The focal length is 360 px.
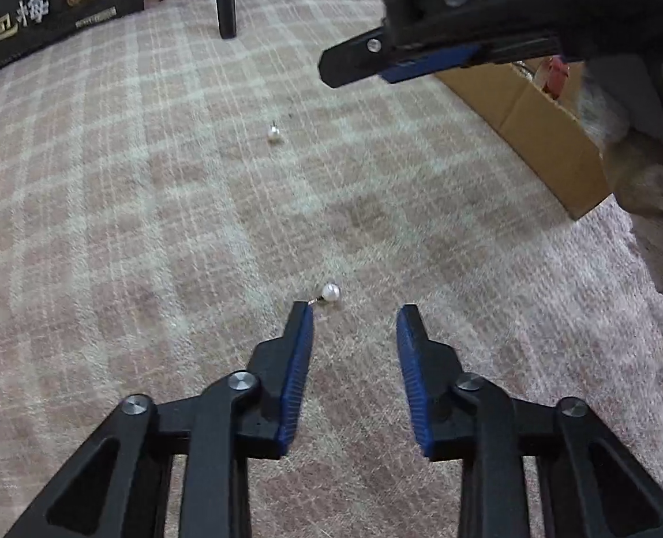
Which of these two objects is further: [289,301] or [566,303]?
[566,303]

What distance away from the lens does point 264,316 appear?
0.561ft

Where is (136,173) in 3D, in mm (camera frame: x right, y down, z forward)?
(-121, -55, 189)

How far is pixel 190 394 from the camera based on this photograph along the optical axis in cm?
15.0

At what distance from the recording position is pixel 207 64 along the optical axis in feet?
0.775

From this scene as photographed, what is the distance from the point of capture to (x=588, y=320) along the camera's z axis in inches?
7.80

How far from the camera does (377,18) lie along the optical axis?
0.303m

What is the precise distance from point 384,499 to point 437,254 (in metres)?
0.138

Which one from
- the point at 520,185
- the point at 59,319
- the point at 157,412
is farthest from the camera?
the point at 520,185

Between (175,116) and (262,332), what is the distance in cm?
15.7

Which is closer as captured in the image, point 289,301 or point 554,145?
point 289,301

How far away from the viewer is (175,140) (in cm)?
20.2

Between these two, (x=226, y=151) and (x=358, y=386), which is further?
(x=226, y=151)

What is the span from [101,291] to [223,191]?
0.295 ft

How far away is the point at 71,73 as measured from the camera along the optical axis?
0.701ft

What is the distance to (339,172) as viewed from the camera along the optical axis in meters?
0.211

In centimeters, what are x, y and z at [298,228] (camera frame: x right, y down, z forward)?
(-1.8, -2.2, 19.2)

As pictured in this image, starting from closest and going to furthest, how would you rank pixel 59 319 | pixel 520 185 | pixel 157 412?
1. pixel 157 412
2. pixel 59 319
3. pixel 520 185

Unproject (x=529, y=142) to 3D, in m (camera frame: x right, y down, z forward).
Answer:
(0.152, -0.093, 0.229)

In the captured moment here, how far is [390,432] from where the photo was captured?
15.8 centimetres

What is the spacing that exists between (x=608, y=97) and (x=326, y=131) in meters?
0.176

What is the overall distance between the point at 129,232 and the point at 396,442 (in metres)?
0.176

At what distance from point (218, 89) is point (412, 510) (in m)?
0.289
